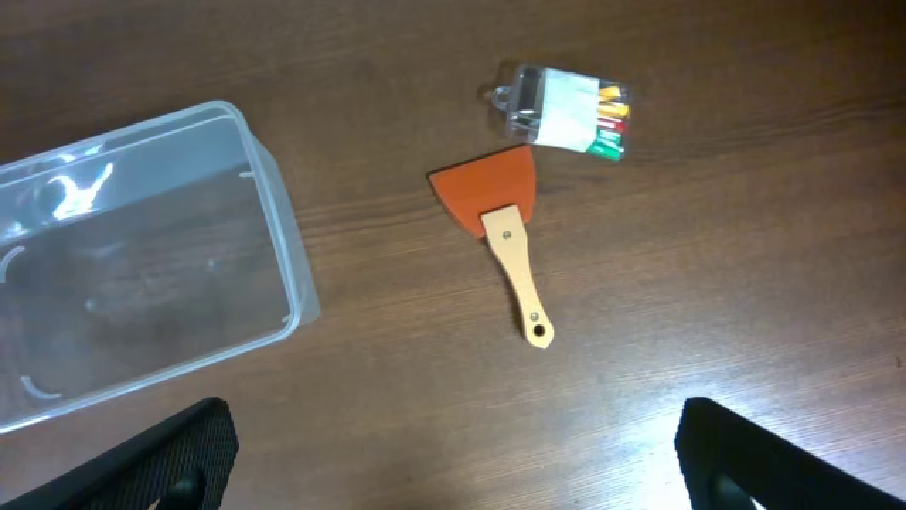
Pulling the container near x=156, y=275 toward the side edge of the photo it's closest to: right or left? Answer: Left
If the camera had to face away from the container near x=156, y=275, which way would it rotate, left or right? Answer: Right
